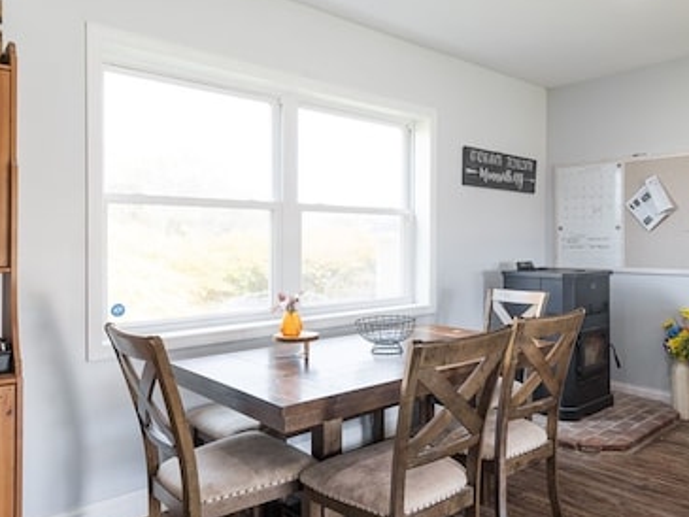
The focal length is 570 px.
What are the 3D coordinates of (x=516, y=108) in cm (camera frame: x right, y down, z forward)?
(140, -122, 442)

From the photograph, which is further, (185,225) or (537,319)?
(185,225)

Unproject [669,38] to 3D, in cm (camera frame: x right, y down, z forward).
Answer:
(209, -142, 337)

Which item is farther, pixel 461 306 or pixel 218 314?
pixel 461 306

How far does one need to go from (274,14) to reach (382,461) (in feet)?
7.69

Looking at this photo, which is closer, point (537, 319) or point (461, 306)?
point (537, 319)

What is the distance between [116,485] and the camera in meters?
2.68

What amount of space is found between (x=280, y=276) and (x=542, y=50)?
2.33 meters

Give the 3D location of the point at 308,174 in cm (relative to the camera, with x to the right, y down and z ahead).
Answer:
(-19, -50, 341)

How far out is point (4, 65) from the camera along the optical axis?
209 centimetres

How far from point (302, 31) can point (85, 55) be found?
1.15 m

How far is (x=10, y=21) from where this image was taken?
2.38 m

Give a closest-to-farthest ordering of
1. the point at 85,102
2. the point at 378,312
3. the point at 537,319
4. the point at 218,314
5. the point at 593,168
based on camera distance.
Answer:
1. the point at 537,319
2. the point at 85,102
3. the point at 218,314
4. the point at 378,312
5. the point at 593,168

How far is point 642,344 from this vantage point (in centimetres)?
406

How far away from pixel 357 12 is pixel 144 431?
2435 mm

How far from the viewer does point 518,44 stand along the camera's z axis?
3.62 metres

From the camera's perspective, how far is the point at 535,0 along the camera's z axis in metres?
2.95

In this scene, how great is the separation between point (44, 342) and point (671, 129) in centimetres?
402

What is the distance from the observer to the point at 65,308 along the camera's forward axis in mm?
2533

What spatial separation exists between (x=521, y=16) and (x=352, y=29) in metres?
1.01

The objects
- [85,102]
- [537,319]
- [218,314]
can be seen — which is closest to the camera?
[537,319]

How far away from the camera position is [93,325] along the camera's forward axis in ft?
8.49

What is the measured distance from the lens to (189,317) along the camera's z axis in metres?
2.95
